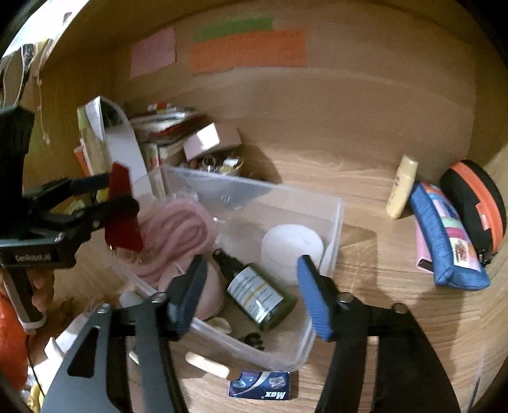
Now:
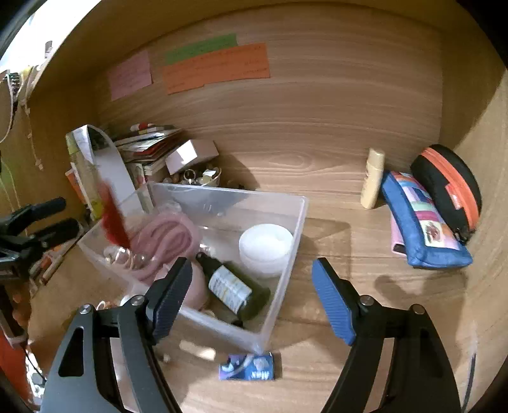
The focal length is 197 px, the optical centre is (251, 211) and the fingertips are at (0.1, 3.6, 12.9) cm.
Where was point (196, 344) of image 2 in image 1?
[205, 358]
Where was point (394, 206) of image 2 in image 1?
[423, 220]
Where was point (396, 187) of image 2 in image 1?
[426, 200]
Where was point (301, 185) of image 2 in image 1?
[327, 186]
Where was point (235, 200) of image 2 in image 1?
[258, 194]
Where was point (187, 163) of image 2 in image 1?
[207, 149]
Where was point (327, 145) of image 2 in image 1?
[358, 145]
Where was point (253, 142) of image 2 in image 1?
[280, 134]
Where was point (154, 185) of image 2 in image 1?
[168, 169]
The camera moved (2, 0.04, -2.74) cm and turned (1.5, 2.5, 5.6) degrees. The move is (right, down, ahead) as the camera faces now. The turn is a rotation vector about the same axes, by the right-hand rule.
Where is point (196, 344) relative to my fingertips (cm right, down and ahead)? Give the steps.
Match in image 1: (205, 358)
Lens distortion: too large to triangulate
Depth by eye ≈ 15.7 cm
Right of the camera ≈ -5.5 cm
Down from the camera ≈ 13.2 cm
From the fingertips = (right, down, depth) - fingertips = (-5.5, 13.2, 15.7) - (0.1, 3.6, 12.9) = (-5.6, 9.6, 2.8) cm
If I closed now, would that point be between the fingertips? no
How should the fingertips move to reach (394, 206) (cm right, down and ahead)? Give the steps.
Match in image 1: (423, 220)
Lens distortion: too large to triangulate
Depth by eye ≈ 22.1 cm
Right of the camera ≈ 20.0 cm
Down from the camera ≈ -0.6 cm
From the fingertips = (right, down, depth) - fingertips = (20.0, -0.6, 22.1) - (0.1, 3.6, 12.9) = (19.9, -4.2, 9.2) cm
If I closed now, would that point be between the fingertips? no
